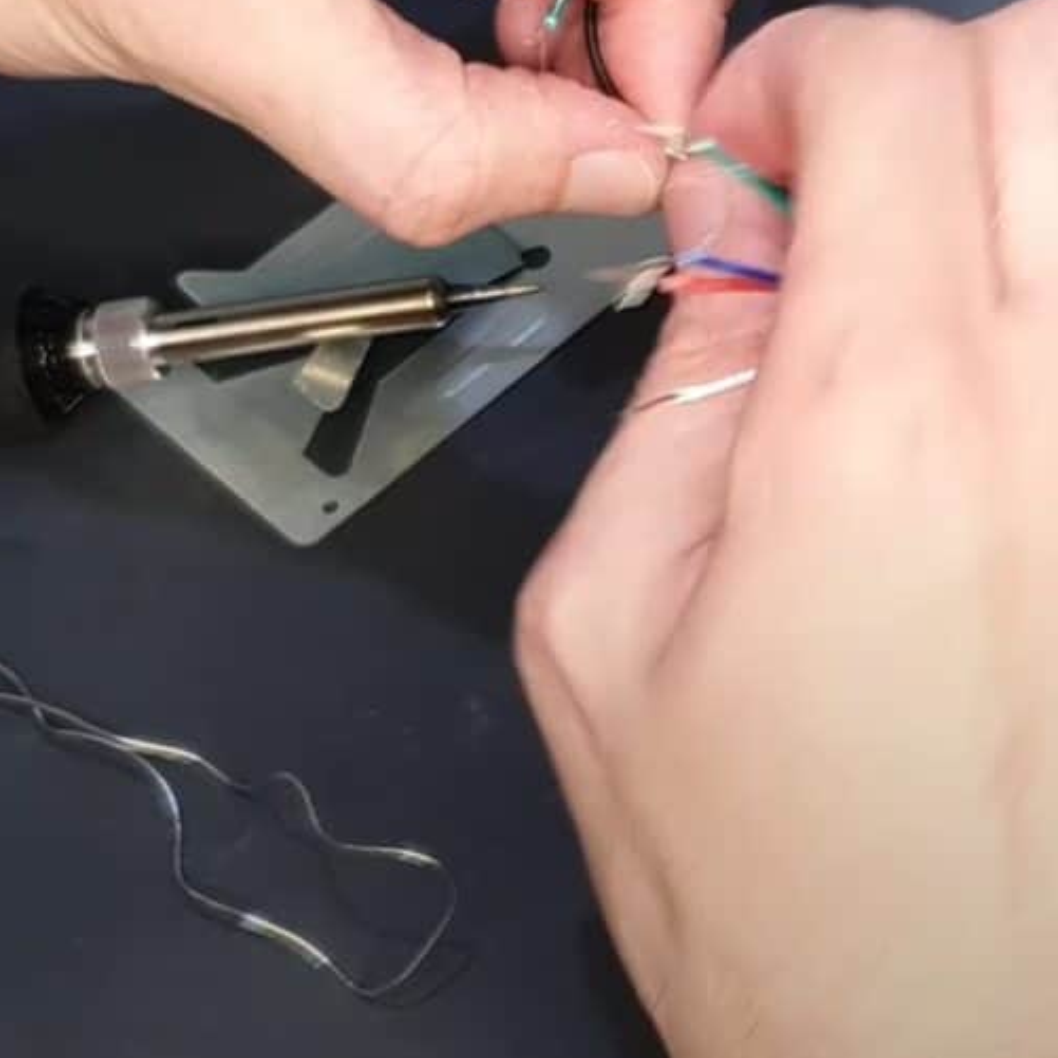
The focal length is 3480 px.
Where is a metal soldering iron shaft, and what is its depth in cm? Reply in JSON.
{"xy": [262, 328], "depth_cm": 52.3}
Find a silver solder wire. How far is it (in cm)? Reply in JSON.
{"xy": [172, 814], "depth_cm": 49.4}
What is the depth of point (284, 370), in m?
0.537
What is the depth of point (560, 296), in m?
0.532
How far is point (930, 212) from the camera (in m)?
0.419
